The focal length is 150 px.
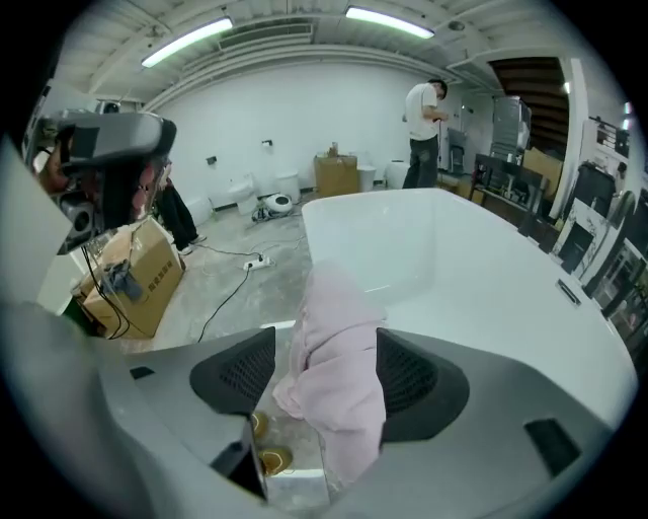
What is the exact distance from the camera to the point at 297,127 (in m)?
2.257

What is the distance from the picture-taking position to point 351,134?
96.27 inches

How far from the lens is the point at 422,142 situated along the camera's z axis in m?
1.110

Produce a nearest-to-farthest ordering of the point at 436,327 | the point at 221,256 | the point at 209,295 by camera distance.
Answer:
the point at 436,327 → the point at 209,295 → the point at 221,256

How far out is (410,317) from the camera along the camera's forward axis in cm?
62.9

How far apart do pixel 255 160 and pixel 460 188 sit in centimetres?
397.7

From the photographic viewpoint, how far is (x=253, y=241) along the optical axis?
157.8cm

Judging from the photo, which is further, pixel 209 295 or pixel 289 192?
pixel 289 192

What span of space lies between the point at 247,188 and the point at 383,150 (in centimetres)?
273.7

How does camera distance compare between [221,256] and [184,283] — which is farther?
[221,256]

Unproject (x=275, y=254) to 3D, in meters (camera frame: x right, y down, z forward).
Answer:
(-0.435, -0.007, 1.337)

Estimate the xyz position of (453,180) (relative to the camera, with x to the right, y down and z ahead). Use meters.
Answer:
(2.594, -1.506, 2.337)

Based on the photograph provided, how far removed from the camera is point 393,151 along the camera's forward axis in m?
2.696

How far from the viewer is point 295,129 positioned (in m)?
2.272

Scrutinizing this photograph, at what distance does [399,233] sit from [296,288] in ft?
2.337

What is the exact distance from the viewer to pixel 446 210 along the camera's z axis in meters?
0.599

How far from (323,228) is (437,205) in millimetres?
591
